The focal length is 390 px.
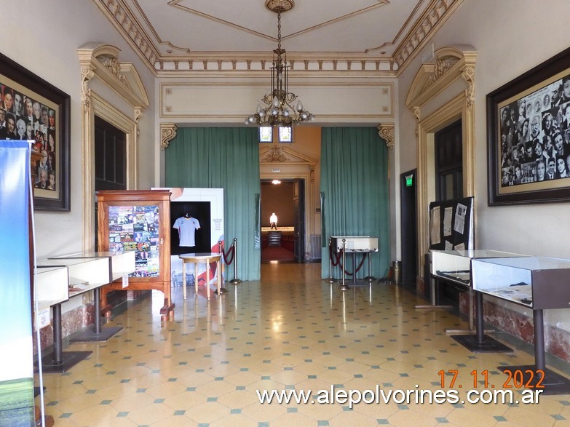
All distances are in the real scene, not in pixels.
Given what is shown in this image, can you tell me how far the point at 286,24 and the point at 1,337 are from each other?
6933 mm

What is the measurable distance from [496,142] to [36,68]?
221 inches

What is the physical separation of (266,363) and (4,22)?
433 cm

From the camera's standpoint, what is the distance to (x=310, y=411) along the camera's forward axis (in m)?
3.03

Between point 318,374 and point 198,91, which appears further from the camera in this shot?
point 198,91

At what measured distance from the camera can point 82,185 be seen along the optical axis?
546cm

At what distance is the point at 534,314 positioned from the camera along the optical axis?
11.2 ft

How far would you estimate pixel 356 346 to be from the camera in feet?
15.0

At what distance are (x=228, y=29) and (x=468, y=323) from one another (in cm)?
669

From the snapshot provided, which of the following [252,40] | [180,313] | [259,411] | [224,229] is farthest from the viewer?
[224,229]

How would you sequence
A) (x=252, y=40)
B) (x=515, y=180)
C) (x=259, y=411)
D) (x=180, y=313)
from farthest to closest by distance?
1. (x=252, y=40)
2. (x=180, y=313)
3. (x=515, y=180)
4. (x=259, y=411)

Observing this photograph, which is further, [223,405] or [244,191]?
[244,191]

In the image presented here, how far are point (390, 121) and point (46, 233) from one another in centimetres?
743

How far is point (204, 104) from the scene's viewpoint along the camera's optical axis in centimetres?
905

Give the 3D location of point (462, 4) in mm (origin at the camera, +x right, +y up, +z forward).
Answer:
(2674, 3146, 5840)

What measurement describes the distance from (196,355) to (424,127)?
5787mm

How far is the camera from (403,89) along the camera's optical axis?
870 centimetres

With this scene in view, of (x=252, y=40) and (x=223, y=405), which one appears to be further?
(x=252, y=40)

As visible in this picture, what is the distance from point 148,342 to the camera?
4.80 m

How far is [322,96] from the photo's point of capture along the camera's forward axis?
9070 mm

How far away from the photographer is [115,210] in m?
5.93

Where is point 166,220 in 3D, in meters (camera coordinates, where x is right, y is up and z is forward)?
(-1.84, -0.11, 6.02)

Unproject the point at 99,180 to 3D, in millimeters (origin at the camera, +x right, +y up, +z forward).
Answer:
(-2950, 521, 6164)
